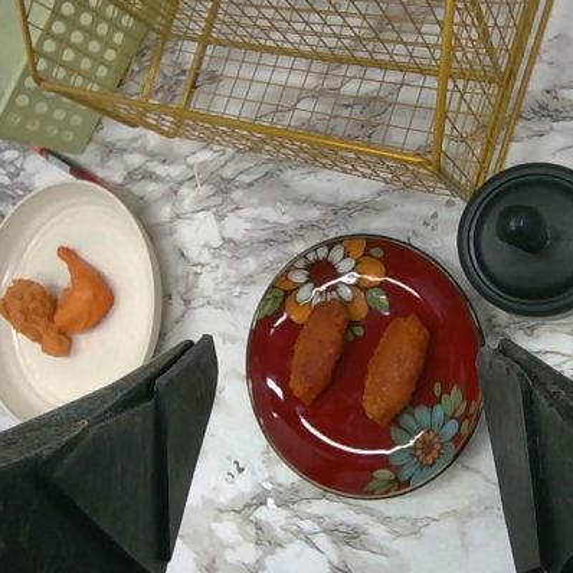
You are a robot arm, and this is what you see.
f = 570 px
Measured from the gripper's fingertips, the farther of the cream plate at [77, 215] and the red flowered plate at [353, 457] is the cream plate.
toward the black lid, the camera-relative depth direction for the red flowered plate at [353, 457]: closer
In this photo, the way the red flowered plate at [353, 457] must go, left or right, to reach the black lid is right.
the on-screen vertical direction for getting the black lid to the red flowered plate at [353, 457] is down
